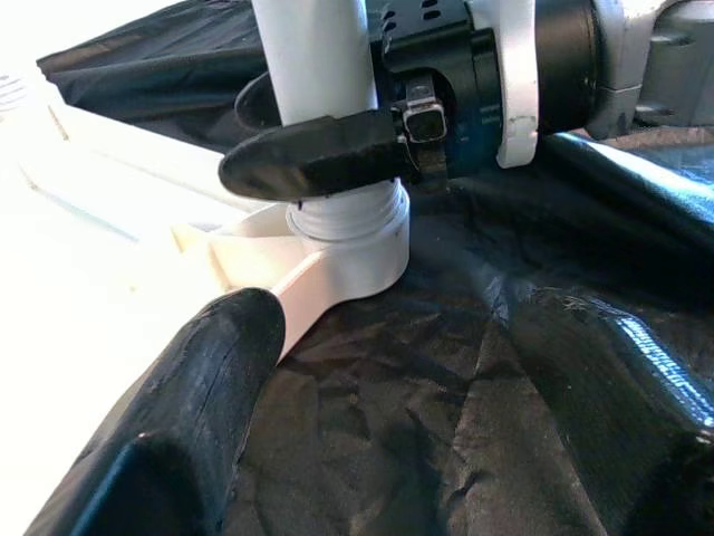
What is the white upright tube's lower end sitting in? a round white socket
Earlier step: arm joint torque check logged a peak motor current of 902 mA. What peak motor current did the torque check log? 902 mA
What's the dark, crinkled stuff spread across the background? black plastic sheeting
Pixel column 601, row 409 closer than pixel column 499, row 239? yes
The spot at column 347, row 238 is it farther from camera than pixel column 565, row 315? yes
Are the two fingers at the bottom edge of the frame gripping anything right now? no, nothing between them
